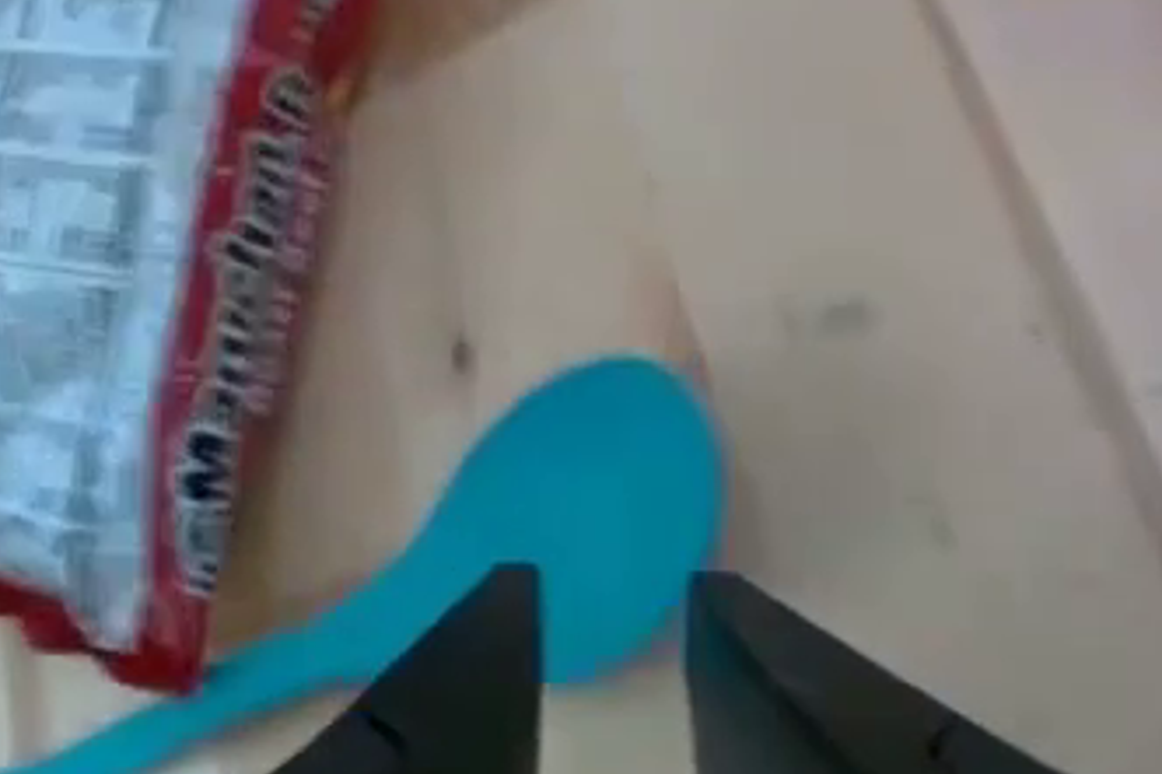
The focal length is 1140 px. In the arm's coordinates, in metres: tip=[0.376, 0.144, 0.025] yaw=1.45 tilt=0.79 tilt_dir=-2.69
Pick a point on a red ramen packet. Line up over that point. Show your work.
Red ramen packet: pixel (40, 278)
Where the gripper would land: (736, 645)
Gap right in the picture ~ -0.083 m
Gap up in the picture ~ 0.050 m
Picture right, in the arm's axes = (cos(yaw), sin(yaw)) = (cos(1.45), sin(1.45)) = (0.121, 0.993)
Picture up, in the arm's axes = (-sin(yaw), cos(yaw)) = (-0.993, 0.121)
Move = gap right * picture right + gap up * picture up = -0.083 * (0.121, 0.993) + 0.050 * (-0.993, 0.121) = (-0.060, -0.076) m
New position = tip + move = (0.376, 0.144) + (-0.060, -0.076) = (0.316, 0.068) m
Distance to move = sqrt((-0.060)**2 + (-0.076)**2) = 0.097 m
Lined up before the move (within 0.02 m)? 0.097 >= 0.02, so no
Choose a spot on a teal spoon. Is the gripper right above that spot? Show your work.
Teal spoon: pixel (586, 488)
Where the gripper would land: (736, 645)
Gap right in the picture ~ -0.017 m
Gap up in the picture ~ 0.020 m
Picture right, in the arm's axes = (cos(yaw), sin(yaw)) = (cos(1.45), sin(1.45)) = (0.121, 0.993)
Picture up, in the arm's axes = (-sin(yaw), cos(yaw)) = (-0.993, 0.121)
Move = gap right * picture right + gap up * picture up = -0.017 * (0.121, 0.993) + 0.020 * (-0.993, 0.121) = (-0.022, -0.014) m
New position = tip + move = (0.376, 0.144) + (-0.022, -0.014) = (0.354, 0.130) m
Distance to move = sqrt((-0.022)**2 + (-0.014)**2) = 0.026 m
Lined up (within 0.02 m)? 0.026 >= 0.02, so no
